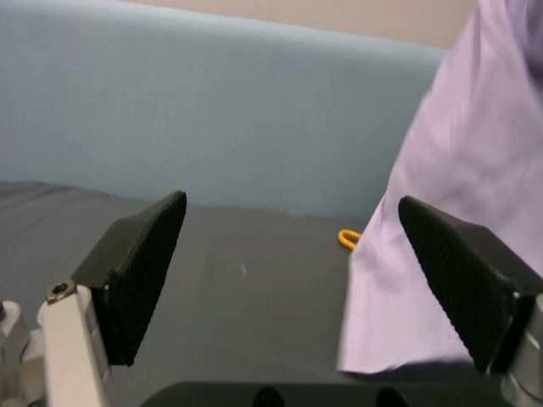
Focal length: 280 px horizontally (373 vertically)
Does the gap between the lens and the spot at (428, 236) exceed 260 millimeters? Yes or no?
No
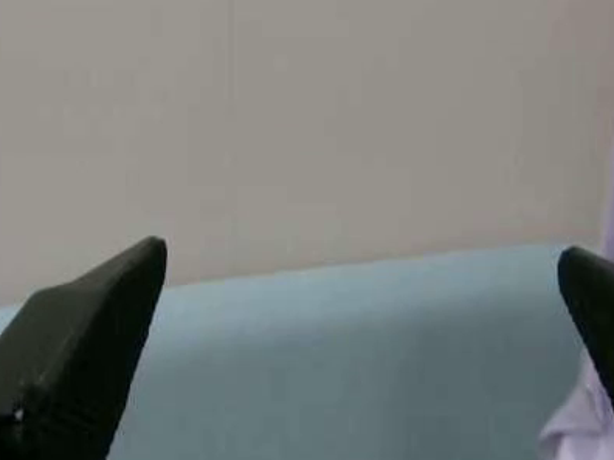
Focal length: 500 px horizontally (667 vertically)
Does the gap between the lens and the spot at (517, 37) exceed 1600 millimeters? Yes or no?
No
